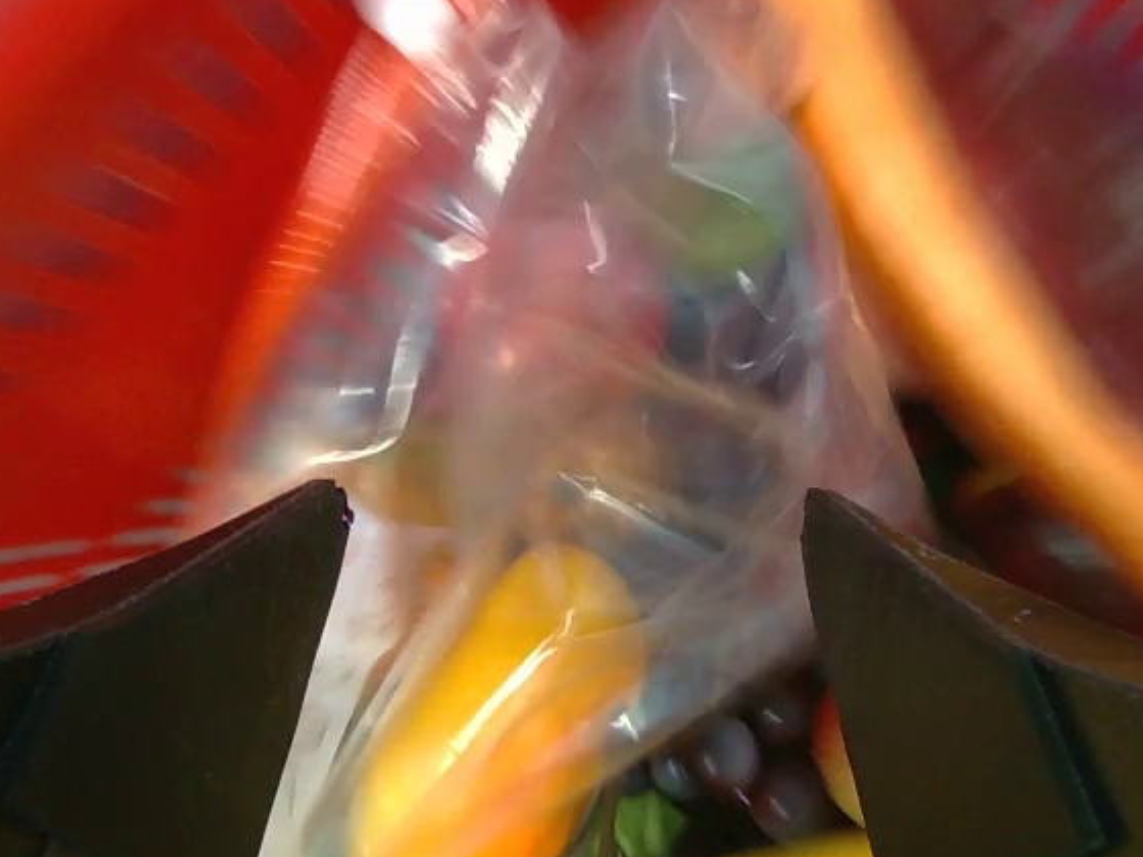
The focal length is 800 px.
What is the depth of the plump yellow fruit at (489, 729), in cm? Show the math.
Physical size ≈ 5.2 cm
Edge pixels: (414, 696), (597, 777)
Size in the image = √((597 - 414)² + (777 - 696)²) = 200 px
Depth = focal length × physical size / size in the image = 800 × 5.2 / 200 = 20.8 cm
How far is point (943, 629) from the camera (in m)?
0.09
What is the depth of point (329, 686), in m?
0.22
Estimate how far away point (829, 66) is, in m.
0.21
